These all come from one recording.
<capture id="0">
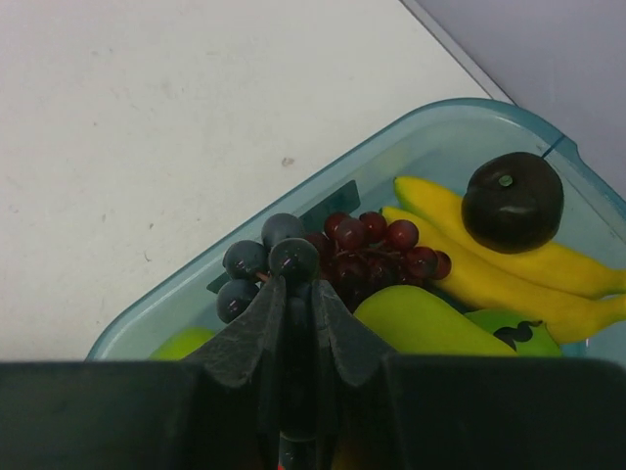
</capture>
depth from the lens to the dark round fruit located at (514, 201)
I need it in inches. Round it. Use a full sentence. In camera coordinates, the dark round fruit located at (514, 201) has a depth of 10 in.
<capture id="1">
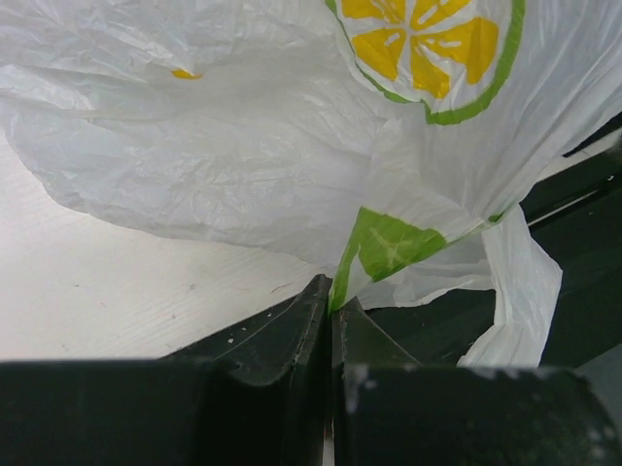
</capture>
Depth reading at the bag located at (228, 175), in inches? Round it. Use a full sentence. In camera coordinates, the bag located at (228, 175) has a depth of 11 in.
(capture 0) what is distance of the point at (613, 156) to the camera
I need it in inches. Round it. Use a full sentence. The camera is separated from the point at (613, 156) by 14 in.
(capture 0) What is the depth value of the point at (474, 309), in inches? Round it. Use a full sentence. By my estimate, the point at (474, 309) is 12 in from the camera.
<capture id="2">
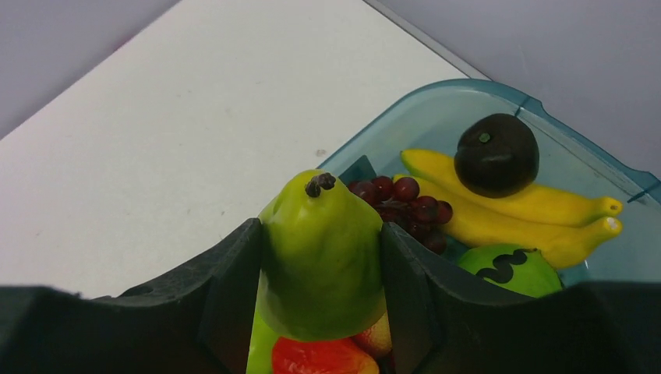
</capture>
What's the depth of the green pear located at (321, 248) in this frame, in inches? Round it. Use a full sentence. The green pear located at (321, 248) is at a depth of 5 in.
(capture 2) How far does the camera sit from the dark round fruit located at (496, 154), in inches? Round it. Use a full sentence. The z-distance from the camera to the dark round fruit located at (496, 154) is 10 in.
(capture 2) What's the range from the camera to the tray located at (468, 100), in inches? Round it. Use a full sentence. Looking through the camera, the tray located at (468, 100) is about 12 in away.
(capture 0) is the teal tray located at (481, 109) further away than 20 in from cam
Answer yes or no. No.
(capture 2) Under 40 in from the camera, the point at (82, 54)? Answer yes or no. Yes.
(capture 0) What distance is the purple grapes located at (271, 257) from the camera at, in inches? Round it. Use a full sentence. The purple grapes located at (271, 257) sit 6 in from the camera.
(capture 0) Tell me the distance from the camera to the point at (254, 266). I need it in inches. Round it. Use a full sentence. The point at (254, 266) lies at roughly 7 in from the camera.
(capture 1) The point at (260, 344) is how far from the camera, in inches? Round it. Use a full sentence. The photo places the point at (260, 344) at a depth of 3 in.
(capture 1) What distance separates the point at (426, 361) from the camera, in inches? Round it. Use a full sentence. The depth of the point at (426, 361) is 13 in.
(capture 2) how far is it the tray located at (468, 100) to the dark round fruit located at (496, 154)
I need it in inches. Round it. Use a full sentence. The distance separating the tray located at (468, 100) and the dark round fruit located at (496, 154) is roughly 3 in.
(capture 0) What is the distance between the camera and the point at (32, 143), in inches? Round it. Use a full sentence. The z-distance from the camera to the point at (32, 143) is 16 in.
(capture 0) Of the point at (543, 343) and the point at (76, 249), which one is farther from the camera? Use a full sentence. As for the point at (76, 249) and the point at (543, 343), the farther away is the point at (76, 249).
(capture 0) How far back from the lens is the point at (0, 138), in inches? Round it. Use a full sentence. Relative to the camera, the point at (0, 138) sits at a depth of 16 in.
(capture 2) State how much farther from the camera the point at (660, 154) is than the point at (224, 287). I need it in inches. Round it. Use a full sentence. The point at (660, 154) sits deeper in the scene than the point at (224, 287), by 8 in.
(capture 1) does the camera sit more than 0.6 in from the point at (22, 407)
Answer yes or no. Yes.
